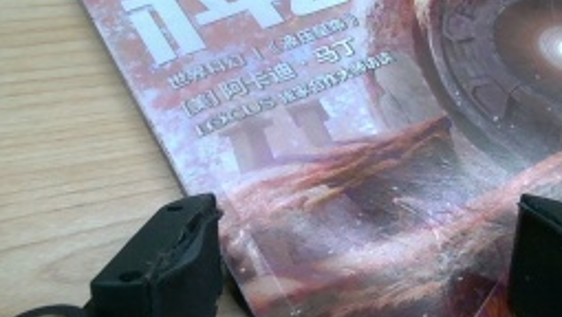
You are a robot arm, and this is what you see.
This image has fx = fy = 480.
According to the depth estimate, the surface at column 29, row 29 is 164 mm from the camera.
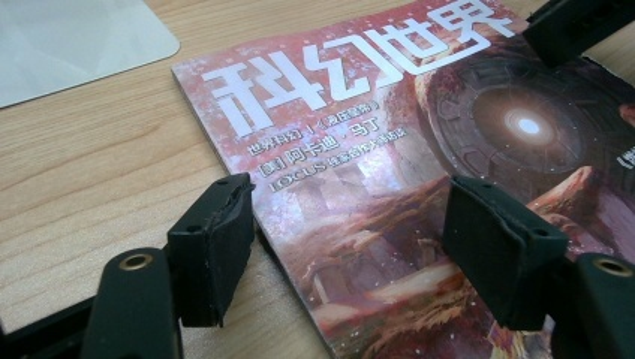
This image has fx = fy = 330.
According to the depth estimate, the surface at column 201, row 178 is 116 mm from the camera.
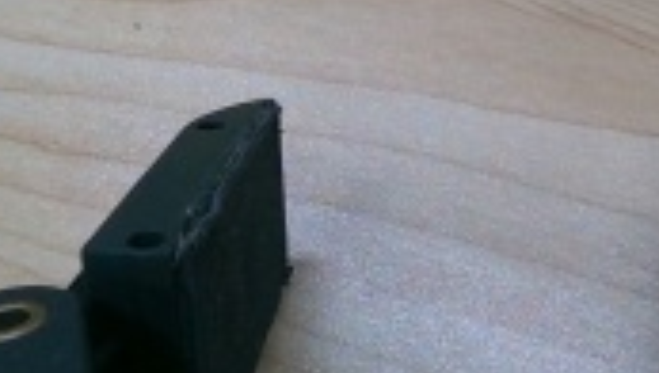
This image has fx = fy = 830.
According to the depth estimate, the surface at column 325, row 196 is 114 mm from the camera.
